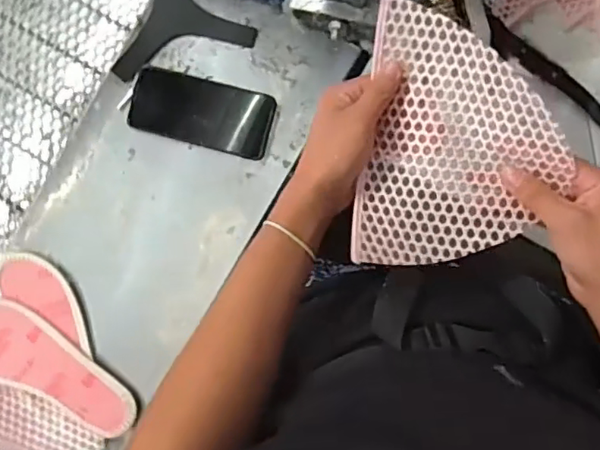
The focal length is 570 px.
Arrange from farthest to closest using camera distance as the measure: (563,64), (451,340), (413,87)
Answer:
(563,64) > (413,87) > (451,340)

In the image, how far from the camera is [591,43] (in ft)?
2.123

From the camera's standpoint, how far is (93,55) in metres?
0.695

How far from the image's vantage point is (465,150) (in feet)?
1.508

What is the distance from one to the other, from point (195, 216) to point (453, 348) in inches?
14.65

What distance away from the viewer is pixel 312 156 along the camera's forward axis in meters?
0.441

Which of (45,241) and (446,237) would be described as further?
(45,241)

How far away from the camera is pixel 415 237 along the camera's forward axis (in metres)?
0.462

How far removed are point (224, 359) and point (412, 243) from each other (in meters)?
0.175

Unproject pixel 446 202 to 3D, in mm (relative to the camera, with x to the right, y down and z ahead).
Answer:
(117, -20, 467)

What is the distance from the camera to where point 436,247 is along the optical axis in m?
0.463

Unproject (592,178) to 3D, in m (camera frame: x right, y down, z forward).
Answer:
(0.211, -0.035, 0.424)

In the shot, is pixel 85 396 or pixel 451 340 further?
pixel 85 396

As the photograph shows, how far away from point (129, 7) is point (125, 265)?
320mm

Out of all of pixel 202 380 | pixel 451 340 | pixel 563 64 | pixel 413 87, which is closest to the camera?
pixel 202 380

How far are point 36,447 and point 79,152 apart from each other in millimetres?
340

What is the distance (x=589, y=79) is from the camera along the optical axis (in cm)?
65.4

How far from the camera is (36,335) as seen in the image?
26.40 inches

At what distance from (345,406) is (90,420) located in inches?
18.32

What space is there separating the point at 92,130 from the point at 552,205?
0.501 meters

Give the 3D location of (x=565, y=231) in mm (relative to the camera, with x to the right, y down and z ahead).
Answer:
(192, 3, 428)

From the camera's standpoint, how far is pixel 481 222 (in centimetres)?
46.4

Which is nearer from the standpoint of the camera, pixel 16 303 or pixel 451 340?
pixel 451 340
